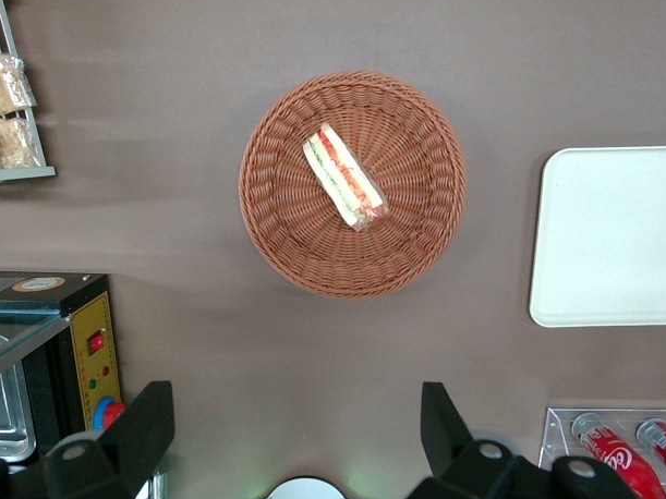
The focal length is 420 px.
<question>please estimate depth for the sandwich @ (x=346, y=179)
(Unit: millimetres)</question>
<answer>About 495 mm.</answer>
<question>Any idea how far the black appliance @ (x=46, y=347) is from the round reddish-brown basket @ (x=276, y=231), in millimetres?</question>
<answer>Close to 316 mm.</answer>
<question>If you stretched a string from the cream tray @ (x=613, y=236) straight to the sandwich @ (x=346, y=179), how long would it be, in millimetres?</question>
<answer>About 415 mm apart.</answer>
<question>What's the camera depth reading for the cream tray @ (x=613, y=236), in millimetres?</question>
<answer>The depth is 613 mm.</answer>
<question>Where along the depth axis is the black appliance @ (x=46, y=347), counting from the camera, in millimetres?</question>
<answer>About 510 mm.</answer>
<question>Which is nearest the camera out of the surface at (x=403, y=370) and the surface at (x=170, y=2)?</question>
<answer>The surface at (x=170, y=2) is nearer the lens.</answer>
